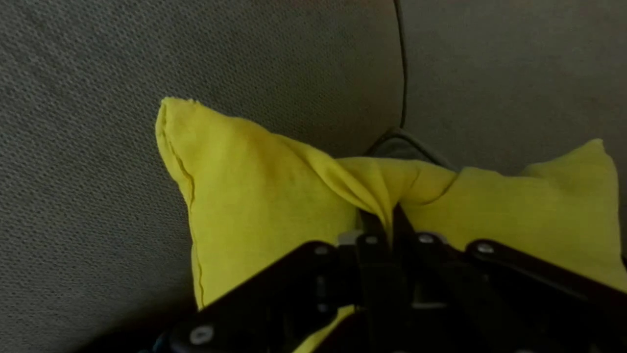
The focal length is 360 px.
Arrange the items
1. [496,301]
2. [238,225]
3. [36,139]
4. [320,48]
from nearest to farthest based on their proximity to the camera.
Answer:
[496,301] < [238,225] < [36,139] < [320,48]

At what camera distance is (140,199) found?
25.6cm

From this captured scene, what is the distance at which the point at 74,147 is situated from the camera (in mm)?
221

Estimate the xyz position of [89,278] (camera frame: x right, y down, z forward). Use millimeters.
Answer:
(-167, 74, 265)

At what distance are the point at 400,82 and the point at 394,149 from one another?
8.8 cm

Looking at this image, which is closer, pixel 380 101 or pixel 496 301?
pixel 496 301

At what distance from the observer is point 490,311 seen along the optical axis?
0.085 meters

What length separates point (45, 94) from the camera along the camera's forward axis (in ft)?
0.675

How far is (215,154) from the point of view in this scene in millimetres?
176

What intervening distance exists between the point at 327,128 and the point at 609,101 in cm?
91.4

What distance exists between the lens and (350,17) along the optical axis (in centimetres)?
29.6

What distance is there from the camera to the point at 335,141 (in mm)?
364

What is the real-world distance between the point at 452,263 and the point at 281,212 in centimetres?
8.4

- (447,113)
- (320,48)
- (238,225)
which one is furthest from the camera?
(447,113)

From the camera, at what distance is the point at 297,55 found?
27.4 cm

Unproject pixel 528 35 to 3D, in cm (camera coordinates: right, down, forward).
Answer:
(55.3, -37.1, 93.4)

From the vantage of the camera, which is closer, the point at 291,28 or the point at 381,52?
the point at 291,28

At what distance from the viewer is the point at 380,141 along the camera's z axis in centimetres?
46.2

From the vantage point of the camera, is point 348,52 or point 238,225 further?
point 348,52

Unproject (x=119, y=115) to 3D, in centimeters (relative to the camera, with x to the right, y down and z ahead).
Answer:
(-12.3, -3.9, 22.6)

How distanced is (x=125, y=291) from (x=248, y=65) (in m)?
0.207

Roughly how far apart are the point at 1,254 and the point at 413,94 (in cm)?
85.6

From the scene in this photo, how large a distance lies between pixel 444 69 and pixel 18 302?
3.070 ft
